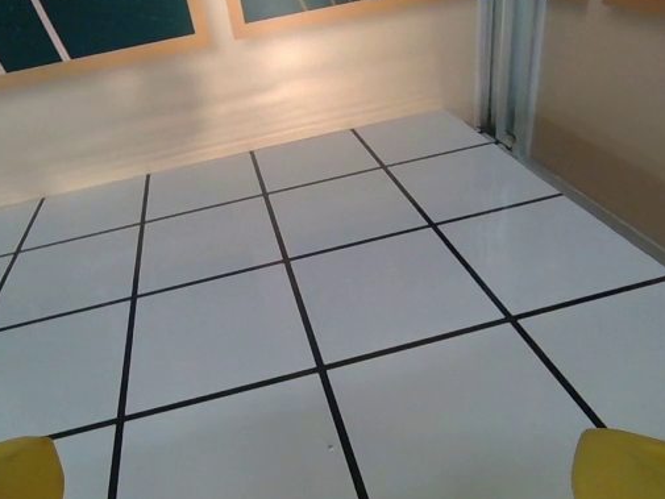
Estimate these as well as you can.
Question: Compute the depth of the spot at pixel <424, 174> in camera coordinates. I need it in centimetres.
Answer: That's 42.1 centimetres.

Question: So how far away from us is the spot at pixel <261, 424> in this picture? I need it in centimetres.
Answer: Roughly 23.4 centimetres.

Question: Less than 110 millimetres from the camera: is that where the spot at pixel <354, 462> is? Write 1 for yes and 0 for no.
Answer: 0

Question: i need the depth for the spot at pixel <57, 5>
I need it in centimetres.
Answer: 40.3 centimetres from the camera.

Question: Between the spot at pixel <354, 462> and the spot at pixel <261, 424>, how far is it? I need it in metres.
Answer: Looks like 0.048 metres.

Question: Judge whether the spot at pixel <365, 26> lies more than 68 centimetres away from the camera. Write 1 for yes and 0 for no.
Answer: 0

